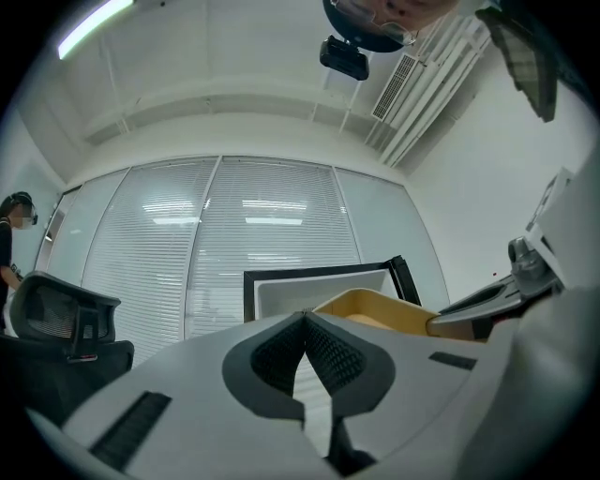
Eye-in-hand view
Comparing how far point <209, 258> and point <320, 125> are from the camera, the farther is point <320, 125>.
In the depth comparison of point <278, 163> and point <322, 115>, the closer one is point <278, 163>.
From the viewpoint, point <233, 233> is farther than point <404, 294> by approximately 52.7 cm.
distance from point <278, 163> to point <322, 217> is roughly 68.5 cm
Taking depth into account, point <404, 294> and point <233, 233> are 91.9 cm apart.
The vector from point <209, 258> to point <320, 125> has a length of 231.6 cm.
